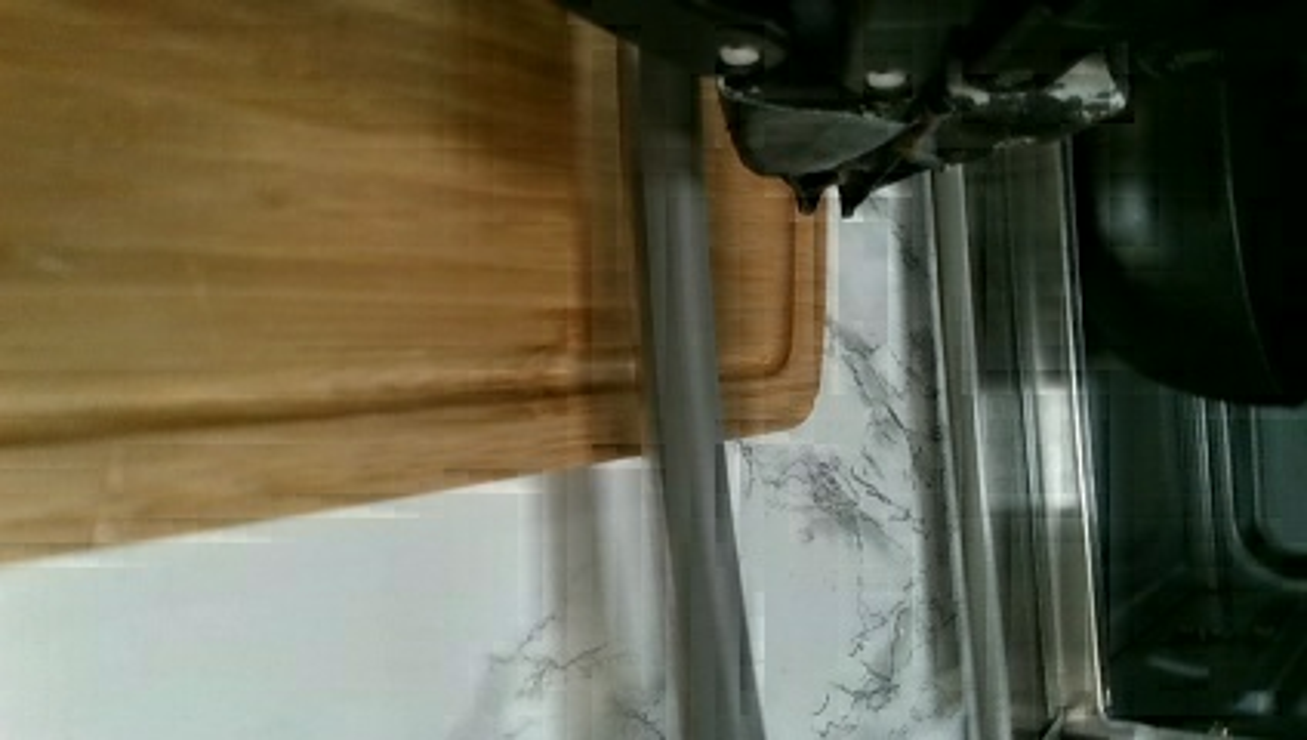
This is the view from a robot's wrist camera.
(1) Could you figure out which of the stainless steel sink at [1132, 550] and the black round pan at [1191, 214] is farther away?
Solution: The stainless steel sink
